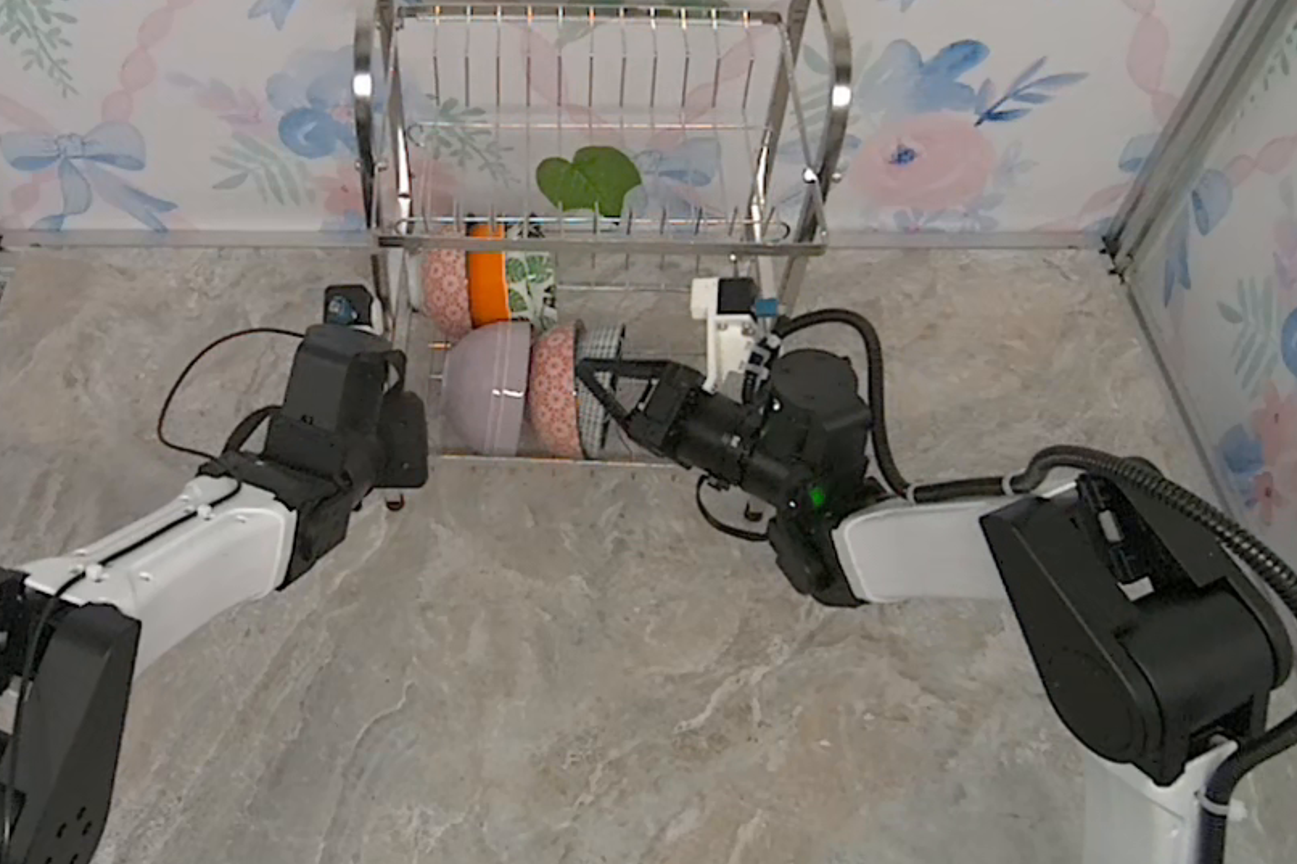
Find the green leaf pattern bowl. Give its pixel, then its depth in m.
(535, 282), 1.117 m
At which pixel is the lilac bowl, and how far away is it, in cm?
(488, 375), 94.2 cm
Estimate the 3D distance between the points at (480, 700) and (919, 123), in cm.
69.1
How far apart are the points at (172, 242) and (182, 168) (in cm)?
9.2
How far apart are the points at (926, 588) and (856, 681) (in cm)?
26.0
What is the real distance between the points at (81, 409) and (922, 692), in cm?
76.0
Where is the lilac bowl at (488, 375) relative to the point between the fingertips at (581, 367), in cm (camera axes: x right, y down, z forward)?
-7.3, 0.6, 0.1
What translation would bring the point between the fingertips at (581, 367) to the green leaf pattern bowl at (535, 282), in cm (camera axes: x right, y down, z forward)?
-2.9, -7.9, 17.6
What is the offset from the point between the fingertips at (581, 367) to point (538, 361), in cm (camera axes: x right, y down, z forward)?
-3.4, -0.5, 1.1
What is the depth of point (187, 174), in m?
1.21
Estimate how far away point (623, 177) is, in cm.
88.9
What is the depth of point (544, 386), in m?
0.94
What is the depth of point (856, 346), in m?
1.15
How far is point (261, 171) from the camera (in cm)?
120.8
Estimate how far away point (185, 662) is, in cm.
93.9
